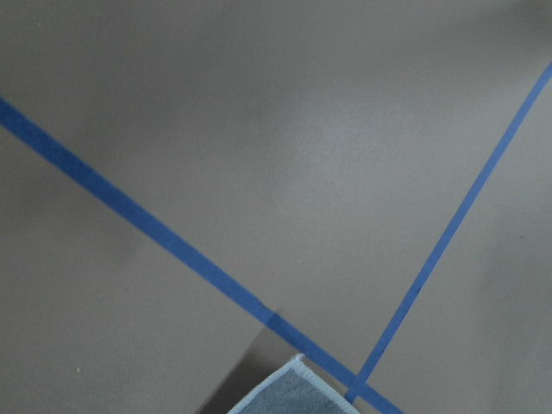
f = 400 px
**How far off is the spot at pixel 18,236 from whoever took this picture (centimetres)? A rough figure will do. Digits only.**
19

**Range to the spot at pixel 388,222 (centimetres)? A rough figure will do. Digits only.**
28

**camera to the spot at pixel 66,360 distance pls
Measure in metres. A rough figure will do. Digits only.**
0.20

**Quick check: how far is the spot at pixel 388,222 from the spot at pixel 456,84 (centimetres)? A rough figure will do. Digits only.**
12

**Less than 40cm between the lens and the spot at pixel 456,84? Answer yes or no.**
yes

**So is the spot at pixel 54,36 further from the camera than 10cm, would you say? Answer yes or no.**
yes

